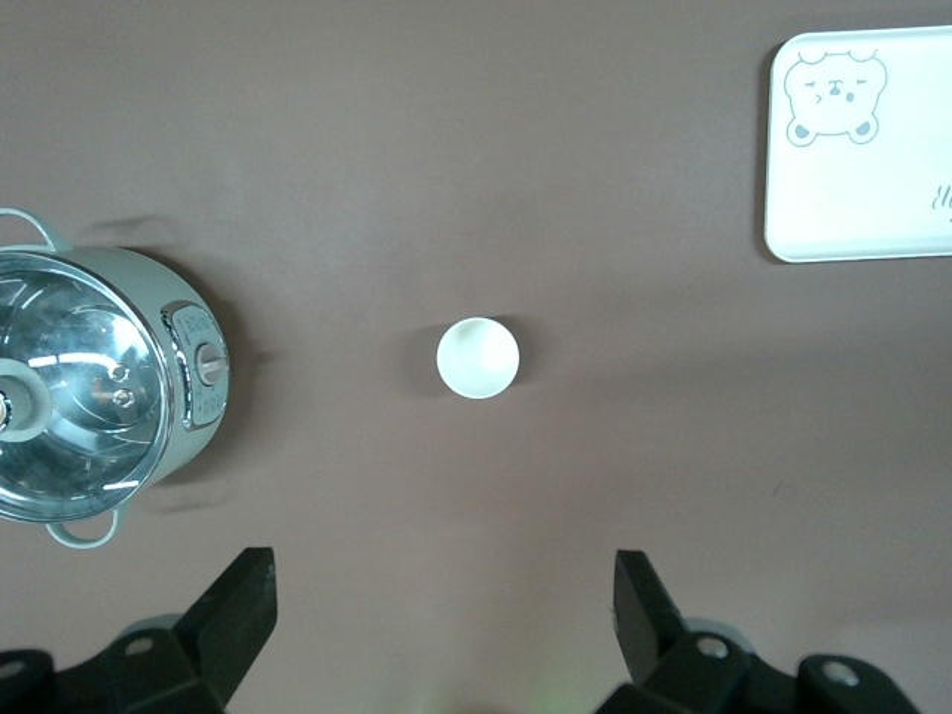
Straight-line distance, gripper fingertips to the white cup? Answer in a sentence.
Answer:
Distance is 41.9 cm.
